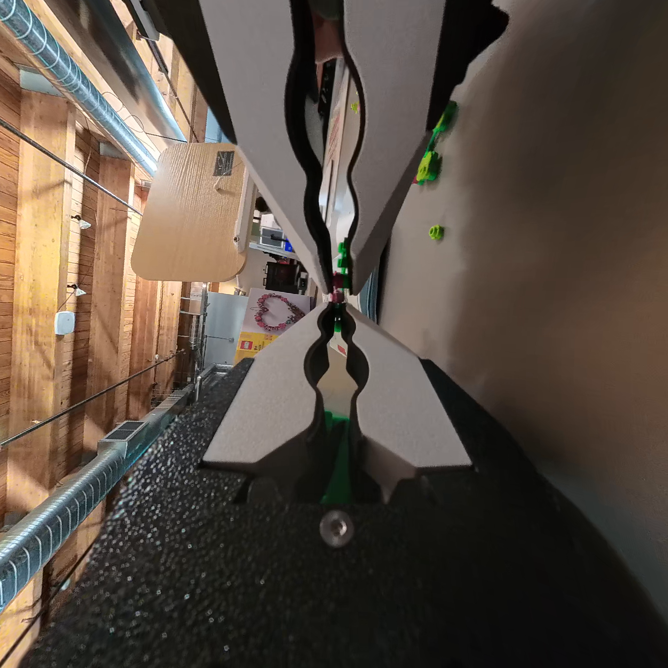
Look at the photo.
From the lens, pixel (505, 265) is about 0.11 m away.
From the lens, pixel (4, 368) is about 2.83 m away.
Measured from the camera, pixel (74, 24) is 2.41 m away.
